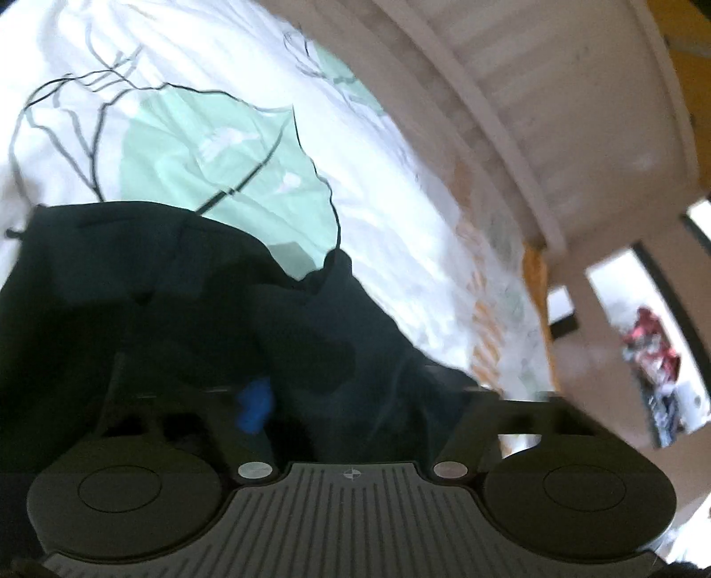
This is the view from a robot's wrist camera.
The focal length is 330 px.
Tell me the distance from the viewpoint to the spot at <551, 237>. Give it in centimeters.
100.7 cm
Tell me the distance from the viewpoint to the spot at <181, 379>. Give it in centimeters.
12.0 cm
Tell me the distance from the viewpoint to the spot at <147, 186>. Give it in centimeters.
16.0 cm
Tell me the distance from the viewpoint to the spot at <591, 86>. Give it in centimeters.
65.6 cm
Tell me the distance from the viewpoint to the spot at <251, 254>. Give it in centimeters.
17.6 cm
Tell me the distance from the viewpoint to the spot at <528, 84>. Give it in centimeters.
71.6 cm
